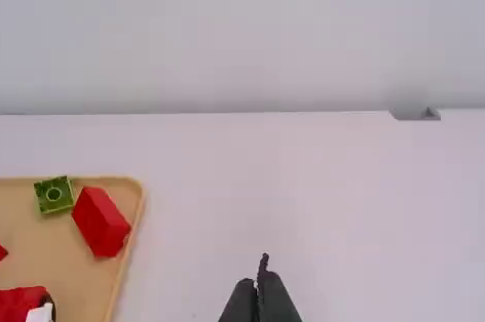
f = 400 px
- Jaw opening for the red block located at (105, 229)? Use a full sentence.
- The true width of the red block located at (105, 229) is 38mm.
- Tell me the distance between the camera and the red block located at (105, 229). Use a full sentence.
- The range from the camera to the red block located at (105, 229) is 330mm.
